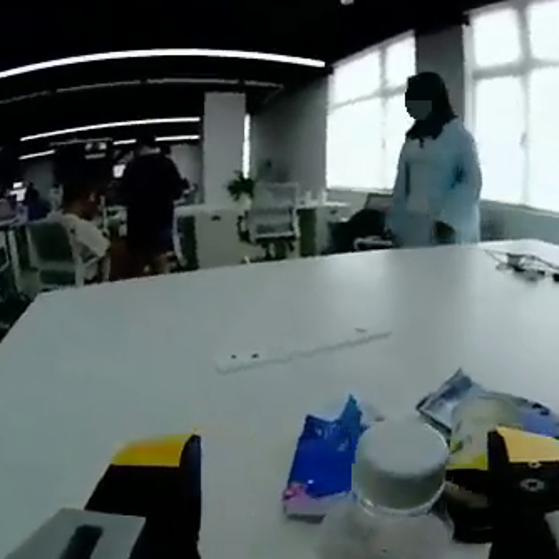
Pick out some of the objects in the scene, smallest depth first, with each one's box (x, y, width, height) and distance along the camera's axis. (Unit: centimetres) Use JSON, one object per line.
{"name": "blue snack packet", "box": [283, 397, 84, 122], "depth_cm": 31.9}
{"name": "white power strip", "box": [214, 326, 178, 47], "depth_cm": 50.3}
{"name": "white office chair", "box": [27, 219, 72, 72], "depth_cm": 183.1}
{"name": "white office chair", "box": [246, 182, 52, 79], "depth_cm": 326.2}
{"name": "green potted plant", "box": [226, 171, 30, 32], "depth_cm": 345.4}

